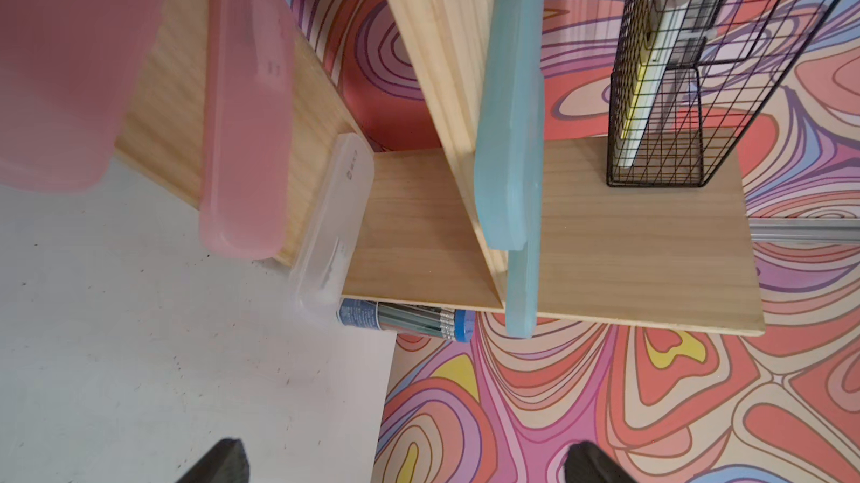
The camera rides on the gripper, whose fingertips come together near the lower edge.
How much up or down, in end-effector terms, separates the jaws' aim from the pink case at (250, 14) (cm)? Leave out the unit. Use signs: + is up.
11.9
From the jaws, how far left or right is the pink case at (250, 14) (cm)? Leave out the unit. Use signs: + is right.
-13.0
Moving forward 60 cm along where it's aimed, does the hand stay short of the pink case at (250, 14)? Yes or no?
No
